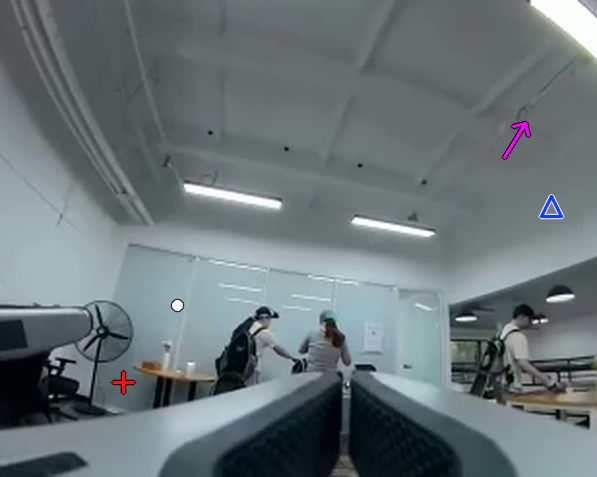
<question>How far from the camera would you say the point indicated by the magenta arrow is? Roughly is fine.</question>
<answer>2.7 m</answer>
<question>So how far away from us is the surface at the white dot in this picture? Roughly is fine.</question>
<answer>4.1 m</answer>
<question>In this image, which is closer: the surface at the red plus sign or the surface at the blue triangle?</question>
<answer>the surface at the blue triangle</answer>
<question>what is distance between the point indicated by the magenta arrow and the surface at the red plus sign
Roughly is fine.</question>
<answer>6.1 m</answer>
